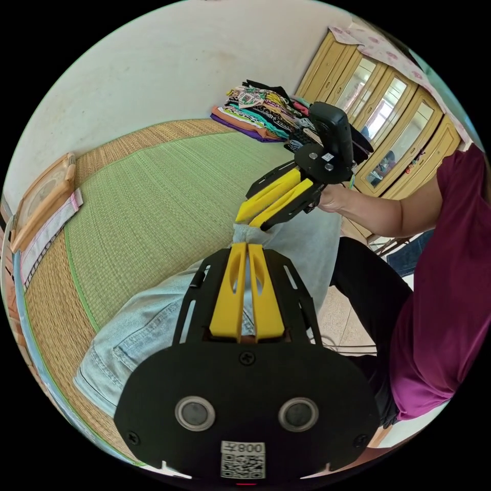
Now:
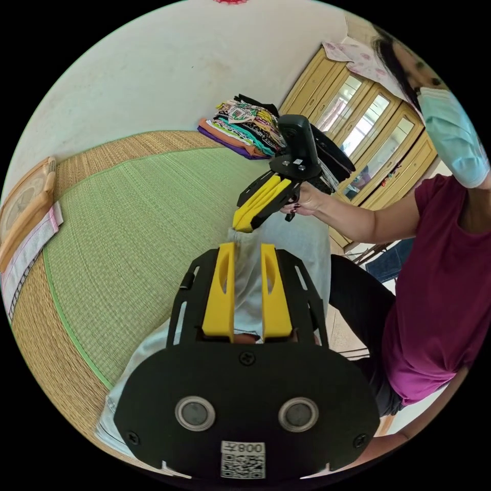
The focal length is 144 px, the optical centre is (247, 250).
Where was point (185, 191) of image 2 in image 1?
[191, 171]
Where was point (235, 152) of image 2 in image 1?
[246, 136]
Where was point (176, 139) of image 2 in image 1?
[188, 127]
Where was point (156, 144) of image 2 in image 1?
[168, 133]
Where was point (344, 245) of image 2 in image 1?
[368, 235]
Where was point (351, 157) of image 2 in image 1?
[372, 141]
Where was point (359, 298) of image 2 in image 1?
[369, 285]
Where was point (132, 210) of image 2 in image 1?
[142, 190]
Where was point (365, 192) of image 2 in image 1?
[389, 179]
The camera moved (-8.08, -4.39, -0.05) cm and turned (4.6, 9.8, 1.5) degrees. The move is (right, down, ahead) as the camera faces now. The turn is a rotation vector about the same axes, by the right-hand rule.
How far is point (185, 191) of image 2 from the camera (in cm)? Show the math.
Match in image 1: (191, 171)
Lens distortion: too large to triangulate
Estimated depth ≈ 45.2 cm
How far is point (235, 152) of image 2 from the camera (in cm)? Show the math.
Match in image 1: (246, 136)
Lens distortion: too large to triangulate
Estimated depth ≈ 86.5 cm
